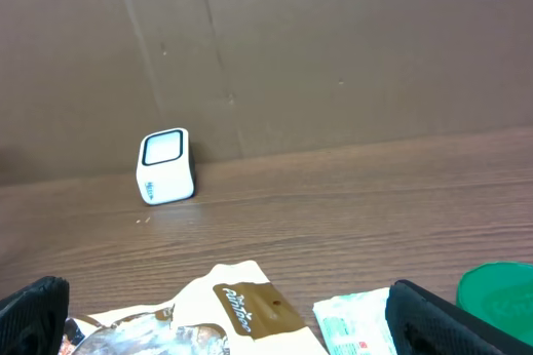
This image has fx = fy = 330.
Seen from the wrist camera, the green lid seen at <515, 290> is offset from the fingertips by 15.9cm to the right.
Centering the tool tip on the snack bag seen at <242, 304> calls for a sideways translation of 1.1cm to the right.
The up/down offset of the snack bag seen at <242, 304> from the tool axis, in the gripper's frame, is 15.9cm down.
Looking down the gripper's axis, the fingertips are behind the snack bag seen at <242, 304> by 15.0cm.
